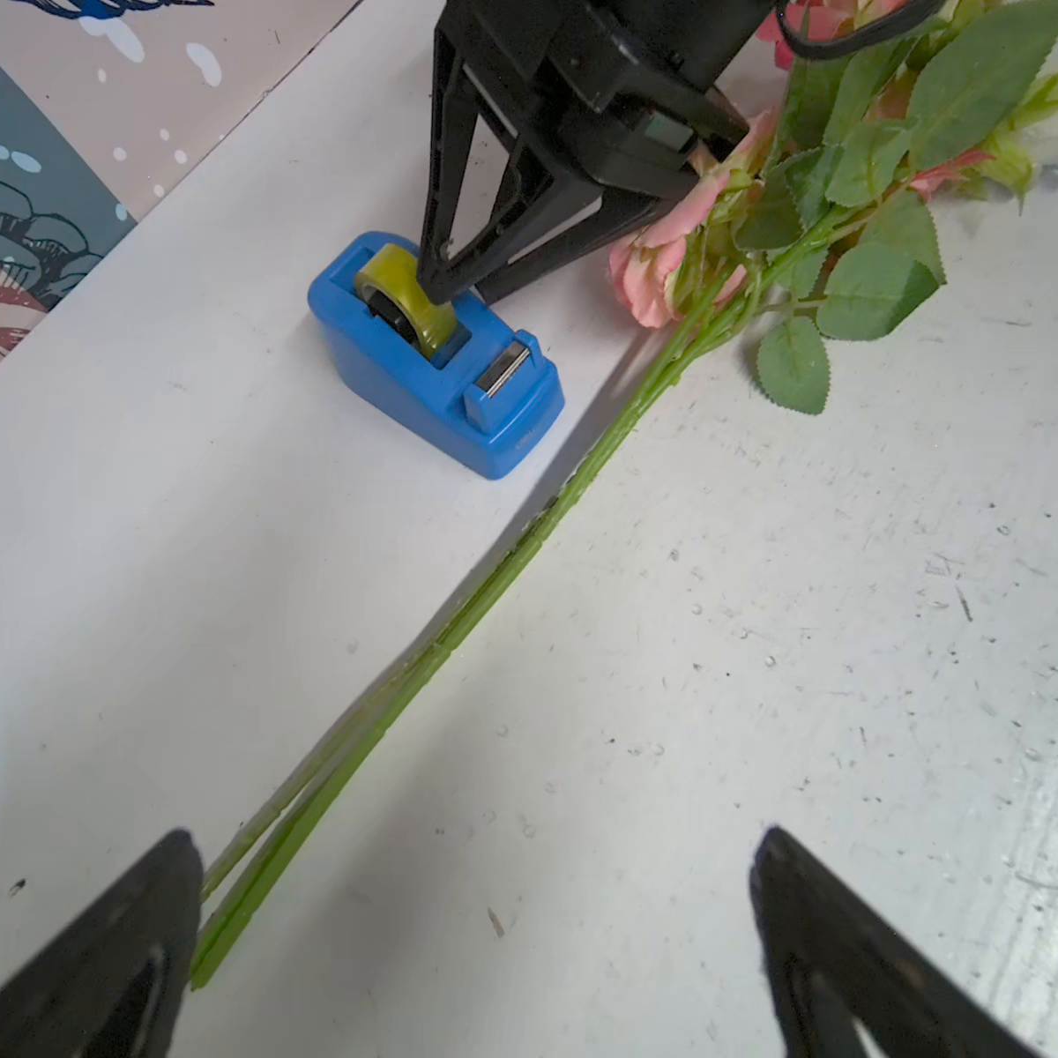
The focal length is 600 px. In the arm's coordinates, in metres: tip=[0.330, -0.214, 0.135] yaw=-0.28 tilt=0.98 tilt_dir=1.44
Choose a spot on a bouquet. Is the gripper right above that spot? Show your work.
Bouquet: pixel (1016, 90)
Spot straight below the gripper: (549, 857)
Gap right in the image ≈ 0.200 m
Gap up in the image ≈ 0.239 m
Image right, in the arm's axes = (cos(yaw), sin(yaw)) = (cos(-0.28), sin(-0.28)) = (0.961, -0.276)
Image up, in the arm's axes = (-sin(yaw), cos(yaw)) = (0.276, 0.961)
Move = gap right * image right + gap up * image up = 0.200 * (0.961, -0.276) + 0.239 * (0.276, 0.961) = (0.258, 0.174) m
Target = tip + move = (0.330, -0.214) + (0.258, 0.174) = (0.588, -0.040) m
Distance to move = sqrt(0.258^2 + 0.174^2) = 0.311 m
Lined up (within 0.02 m)? 0.311 >= 0.02, so no
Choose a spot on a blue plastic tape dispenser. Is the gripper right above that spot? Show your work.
Blue plastic tape dispenser: pixel (440, 365)
Spot straight below the gripper: (549, 857)
Gap right in the image ≈ -0.031 m
Gap up in the image ≈ 0.176 m
Image right, in the arm's axes = (cos(yaw), sin(yaw)) = (cos(-0.28), sin(-0.28)) = (0.961, -0.276)
Image up, in the arm's axes = (-sin(yaw), cos(yaw)) = (0.276, 0.961)
Move = gap right * image right + gap up * image up = -0.031 * (0.961, -0.276) + 0.176 * (0.276, 0.961) = (0.019, 0.178) m
Target = tip + move = (0.330, -0.214) + (0.019, 0.178) = (0.349, -0.036) m
Distance to move = sqrt(0.019^2 + 0.178^2) = 0.179 m
Lined up (within 0.02 m)? 0.179 >= 0.02, so no
